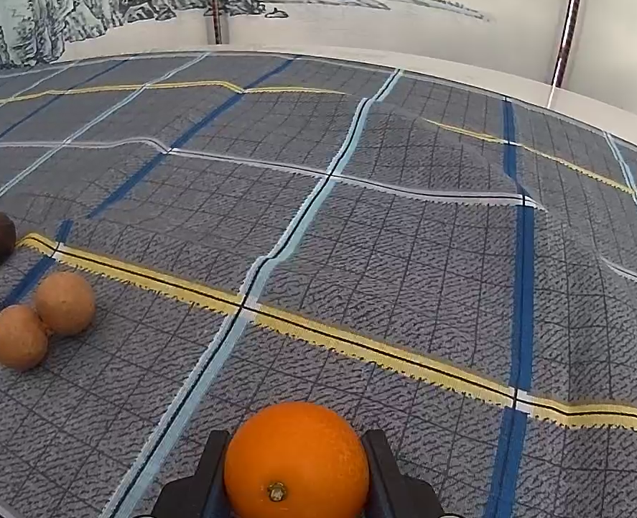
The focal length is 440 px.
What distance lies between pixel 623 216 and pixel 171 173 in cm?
27.9

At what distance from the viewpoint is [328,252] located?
0.190 metres

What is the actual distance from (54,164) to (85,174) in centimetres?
4.1

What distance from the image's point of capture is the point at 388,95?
0.342 m

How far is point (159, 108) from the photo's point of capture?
321 mm

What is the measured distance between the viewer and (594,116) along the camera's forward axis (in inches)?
15.21

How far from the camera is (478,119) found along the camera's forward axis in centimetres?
31.9

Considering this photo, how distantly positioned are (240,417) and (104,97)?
34.9 cm

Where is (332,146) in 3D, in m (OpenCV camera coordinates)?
(0.009, -0.069, 0.266)

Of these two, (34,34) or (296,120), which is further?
(34,34)

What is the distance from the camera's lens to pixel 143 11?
0.574 metres

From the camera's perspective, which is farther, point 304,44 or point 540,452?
point 304,44

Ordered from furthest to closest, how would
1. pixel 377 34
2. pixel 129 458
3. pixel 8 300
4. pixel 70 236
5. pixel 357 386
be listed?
pixel 377 34, pixel 70 236, pixel 8 300, pixel 357 386, pixel 129 458

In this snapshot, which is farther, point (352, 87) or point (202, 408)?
point (352, 87)

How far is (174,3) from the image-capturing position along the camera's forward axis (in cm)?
56.6

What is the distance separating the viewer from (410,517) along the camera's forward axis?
0.076m

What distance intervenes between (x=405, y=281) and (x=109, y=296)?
0.122 m

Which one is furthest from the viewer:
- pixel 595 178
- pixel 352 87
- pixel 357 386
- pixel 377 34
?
pixel 377 34

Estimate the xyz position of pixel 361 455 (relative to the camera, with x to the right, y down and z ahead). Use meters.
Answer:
(0.010, 0.045, 0.095)

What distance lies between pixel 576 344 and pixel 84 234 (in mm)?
226

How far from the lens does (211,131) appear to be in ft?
0.927

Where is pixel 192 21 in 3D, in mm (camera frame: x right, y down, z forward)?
(-181, -369, 586)

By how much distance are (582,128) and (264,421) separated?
390 mm
